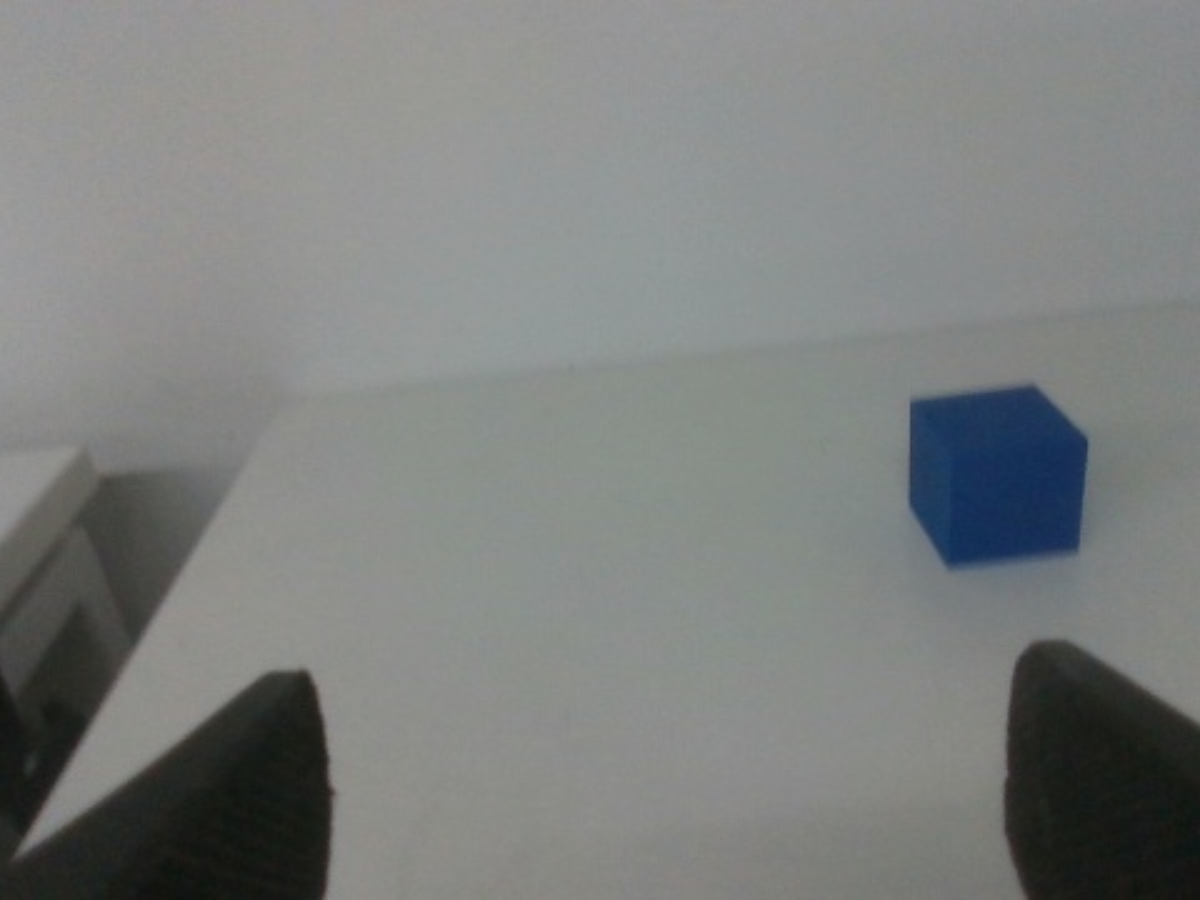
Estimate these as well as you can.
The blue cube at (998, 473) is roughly 7.0 centimeters across.
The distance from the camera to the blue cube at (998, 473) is 42.1 centimeters.
